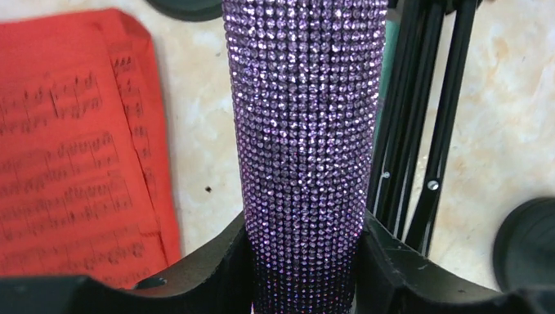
Estimate the true distance between the surface at [159, 73] and the surface at [212, 213].
(a) 0.264 meters
(b) 0.552 meters
(c) 1.153 meters
(d) 0.127 meters
Answer: d
What's the range from the camera to the surface at [474, 133]?
(a) 0.296 meters
(b) 0.153 meters
(c) 0.079 meters
(d) 0.572 meters
Answer: a
How far does the surface at [156, 238] lie from the point of view of this shot?
(a) 0.293 meters
(b) 0.185 meters
Answer: a
Can you tell if the surface at [540, 24] is more than 0.14 meters away from the camera?
(a) Yes
(b) No
Answer: a
Work out how far the surface at [378, 198] is from the camera's viewpoint.
(a) 0.127 meters
(b) 0.230 meters
Answer: b
The surface at [474, 133] and the surface at [156, 238]: distance?
(a) 0.129 meters
(b) 0.284 meters
Answer: b
what depth is the surface at [153, 120] at
(a) 0.517 meters
(b) 1.583 meters
(c) 0.295 meters
(d) 0.905 meters
Answer: c
In this picture, how far from the camera is the surface at [212, 213]?
(a) 0.298 meters
(b) 0.421 meters
Answer: a
